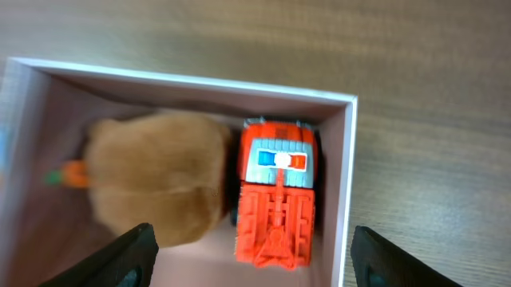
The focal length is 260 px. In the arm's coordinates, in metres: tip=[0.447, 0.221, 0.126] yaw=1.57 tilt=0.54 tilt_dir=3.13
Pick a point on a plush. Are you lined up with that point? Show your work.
Plush: pixel (155, 156)
Going straight down, the gripper lands at: (252, 211)
Error right in the image: about -0.056 m
Error up in the image: about 0.032 m
Image right, in the arm's axes = (cos(yaw), sin(yaw)) = (cos(1.57), sin(1.57)) = (0.001, 1.000)
Image up, in the arm's axes = (-sin(yaw), cos(yaw)) = (-1.000, 0.001)
Move = error right * image right + error up * image up = -0.056 * (0.001, 1.000) + 0.032 * (-1.000, 0.001) = (-0.032, -0.056) m
New position = tip + move = (0.447, 0.221) + (-0.032, -0.056) = (0.415, 0.165) m
Distance to move = sqrt((-0.032)^2 + (-0.056)^2) = 0.064 m
Lined up (within 0.02 m)? 0.064 >= 0.02, so no
